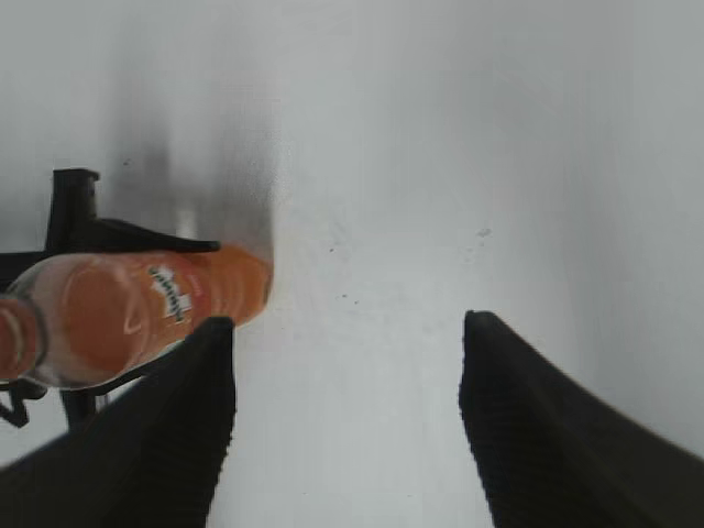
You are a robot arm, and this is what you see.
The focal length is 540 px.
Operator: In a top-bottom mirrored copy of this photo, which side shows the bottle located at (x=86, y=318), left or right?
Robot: left
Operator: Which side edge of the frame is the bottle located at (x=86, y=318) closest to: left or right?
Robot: left
